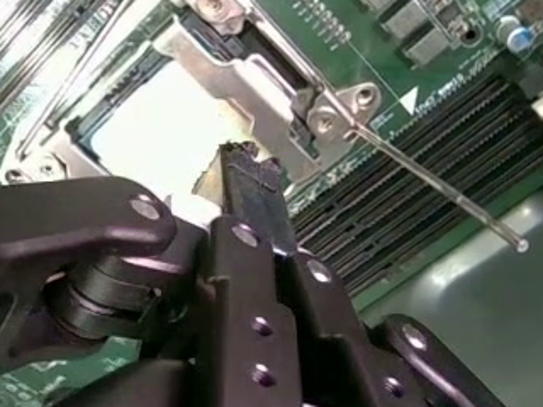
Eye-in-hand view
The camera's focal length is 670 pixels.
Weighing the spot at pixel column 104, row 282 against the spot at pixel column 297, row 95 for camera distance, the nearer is the spot at pixel column 104, row 282.
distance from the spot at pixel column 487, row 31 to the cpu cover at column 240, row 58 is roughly 69 millimetres
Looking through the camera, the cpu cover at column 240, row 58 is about 189 millimetres away.
